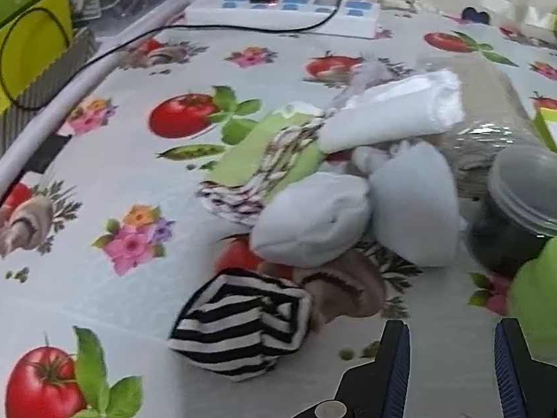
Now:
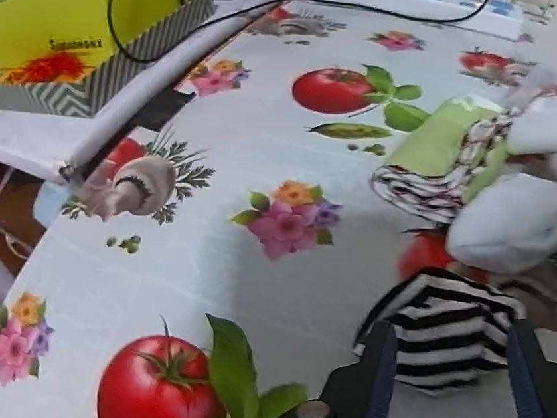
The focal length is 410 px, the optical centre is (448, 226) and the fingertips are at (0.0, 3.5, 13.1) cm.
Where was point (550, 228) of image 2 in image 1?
[333, 220]
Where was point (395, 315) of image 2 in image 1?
[195, 311]
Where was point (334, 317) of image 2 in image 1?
[163, 319]
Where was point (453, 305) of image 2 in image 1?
[235, 299]
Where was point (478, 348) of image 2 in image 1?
[258, 336]
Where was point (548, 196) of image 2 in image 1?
[330, 190]
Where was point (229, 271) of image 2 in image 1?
[89, 288]
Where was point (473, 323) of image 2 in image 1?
[252, 313]
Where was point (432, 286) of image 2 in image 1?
[229, 283]
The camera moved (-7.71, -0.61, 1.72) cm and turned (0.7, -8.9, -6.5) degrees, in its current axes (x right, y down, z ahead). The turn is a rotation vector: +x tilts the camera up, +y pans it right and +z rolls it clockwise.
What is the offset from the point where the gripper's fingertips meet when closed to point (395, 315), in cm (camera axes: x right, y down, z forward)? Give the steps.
In image 1: (195, 311)
Lens distortion: too large to triangulate
Depth by eye ≈ 16.7 cm
Right of the camera = (x − centre x) × depth ÷ focal length = (395 − 448) × 16.7 ÷ 410 = -2.2 cm
Down from the camera = (y − centre y) × depth ÷ focal length = (315 − 226) × 16.7 ÷ 410 = 3.6 cm
From the fingertips = (right, down, depth) − fingertips = (-2.2, 3.6, 16.7) − (0.0, 3.5, 13.1) = (-2.2, 0.1, 3.6) cm
Is that point where the fingertips would close? no
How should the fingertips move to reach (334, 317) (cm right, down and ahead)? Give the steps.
In image 1: (163, 319)
Lens distortion: too large to triangulate
Depth by eye ≈ 18.2 cm
Right of the camera ≈ -5.3 cm
Down from the camera ≈ 4.3 cm
From the fingertips = (right, down, depth) − fingertips = (-5.3, 4.3, 18.2) − (0.0, 3.5, 13.1) = (-5.3, 0.8, 5.1) cm
Is that point where the fingertips would close? no
